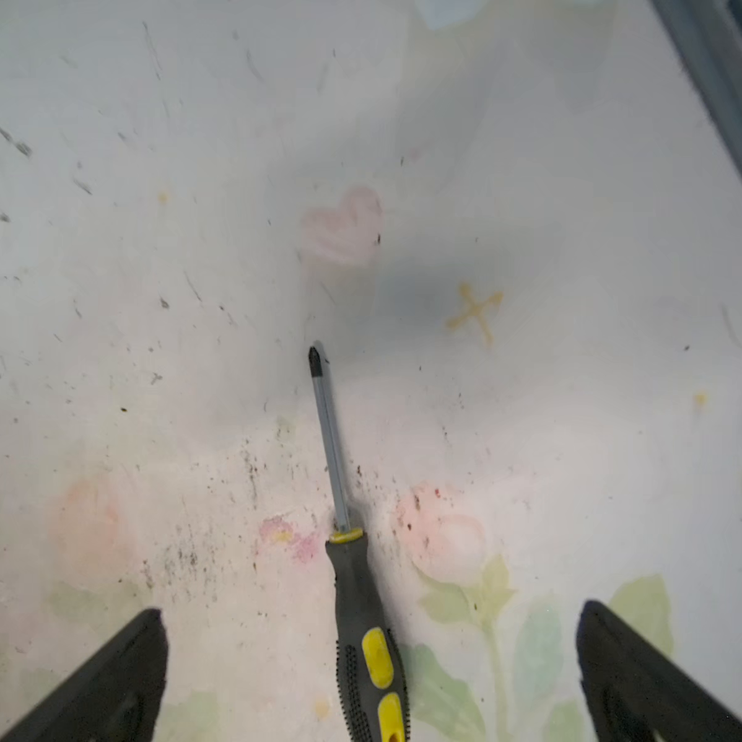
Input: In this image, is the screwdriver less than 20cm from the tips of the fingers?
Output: yes
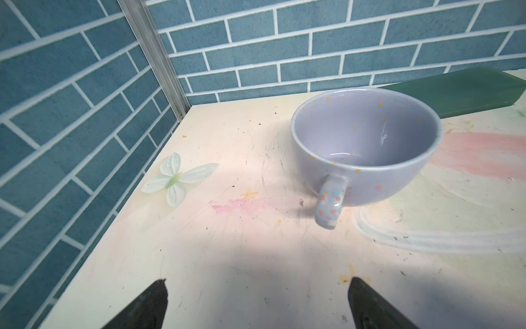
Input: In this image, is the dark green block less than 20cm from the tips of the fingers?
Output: no
